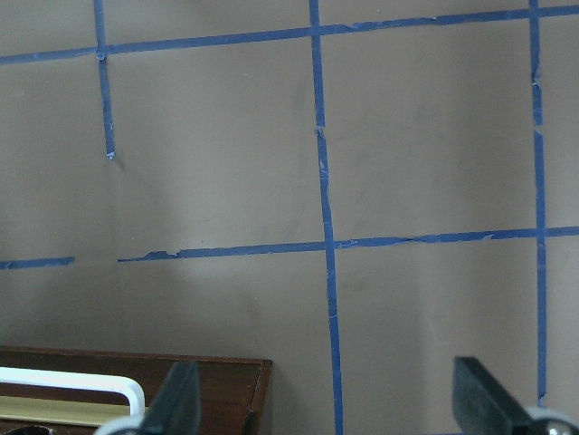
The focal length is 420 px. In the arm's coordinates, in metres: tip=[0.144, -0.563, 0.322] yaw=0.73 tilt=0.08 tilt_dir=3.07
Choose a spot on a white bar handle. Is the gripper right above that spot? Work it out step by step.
White bar handle: at (23, 376)
Where the gripper would land: (319, 258)
Gap right in the picture ≈ -0.244 m
Gap up in the picture ≈ -0.075 m
Picture right, in the arm's axes = (cos(yaw), sin(yaw)) = (cos(0.73), sin(0.73)) = (0.745, 0.667)
Picture up, in the arm's axes = (-sin(yaw), cos(yaw)) = (-0.667, 0.745)
Move = gap right × picture right + gap up × picture up = -0.244 × (0.745, 0.667) + (-0.075) × (-0.667, 0.745) = (-0.132, -0.219) m
New position = tip + move = (0.144, -0.563) + (-0.132, -0.219) = (0.012, -0.782) m
Distance to move = √((-0.132)² + (-0.219)²) = 0.256 m
Lined up (within 0.02 m)? 0.256 ≥ 0.02, so no
